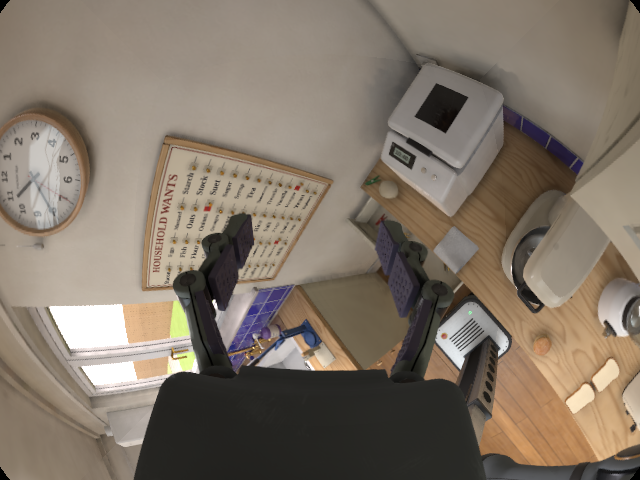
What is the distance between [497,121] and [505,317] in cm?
60.4

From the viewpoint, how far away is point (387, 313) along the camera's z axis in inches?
58.77

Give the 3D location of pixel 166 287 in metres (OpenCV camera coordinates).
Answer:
(-0.539, 0.167, 0.698)

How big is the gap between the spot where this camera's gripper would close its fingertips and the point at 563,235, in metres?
0.477

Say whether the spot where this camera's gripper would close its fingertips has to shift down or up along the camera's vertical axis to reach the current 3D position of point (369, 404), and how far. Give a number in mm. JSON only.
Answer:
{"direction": "down", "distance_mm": 34}

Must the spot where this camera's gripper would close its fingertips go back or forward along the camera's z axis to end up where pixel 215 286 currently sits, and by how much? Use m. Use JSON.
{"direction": "back", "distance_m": 0.046}

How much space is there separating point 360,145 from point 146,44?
0.750m

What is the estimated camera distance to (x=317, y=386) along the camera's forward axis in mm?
48

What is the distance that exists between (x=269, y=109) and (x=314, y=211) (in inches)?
17.65

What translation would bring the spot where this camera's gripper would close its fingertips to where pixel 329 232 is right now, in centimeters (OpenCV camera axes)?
(4.7, -3.6, 97.0)

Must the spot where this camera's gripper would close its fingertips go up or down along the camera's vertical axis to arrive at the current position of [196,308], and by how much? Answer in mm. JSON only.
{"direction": "down", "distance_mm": 25}

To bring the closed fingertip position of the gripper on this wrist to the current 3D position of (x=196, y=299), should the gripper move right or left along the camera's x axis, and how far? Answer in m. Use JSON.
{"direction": "left", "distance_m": 0.045}

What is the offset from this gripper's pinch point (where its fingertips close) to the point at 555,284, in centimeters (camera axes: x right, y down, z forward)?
(44.6, 8.3, 14.1)

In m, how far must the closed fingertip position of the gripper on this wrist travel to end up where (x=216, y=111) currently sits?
0.501

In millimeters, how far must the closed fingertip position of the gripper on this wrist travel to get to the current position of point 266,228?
710

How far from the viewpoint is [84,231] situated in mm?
402

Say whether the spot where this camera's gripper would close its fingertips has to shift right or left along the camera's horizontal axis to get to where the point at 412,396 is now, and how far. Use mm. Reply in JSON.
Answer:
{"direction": "right", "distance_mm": 23}

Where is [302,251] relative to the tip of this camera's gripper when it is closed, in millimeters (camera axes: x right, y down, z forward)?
(-78, 52, 945)

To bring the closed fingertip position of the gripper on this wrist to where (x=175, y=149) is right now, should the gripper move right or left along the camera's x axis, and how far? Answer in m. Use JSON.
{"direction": "left", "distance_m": 0.333}

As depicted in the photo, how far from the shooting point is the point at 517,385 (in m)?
1.048
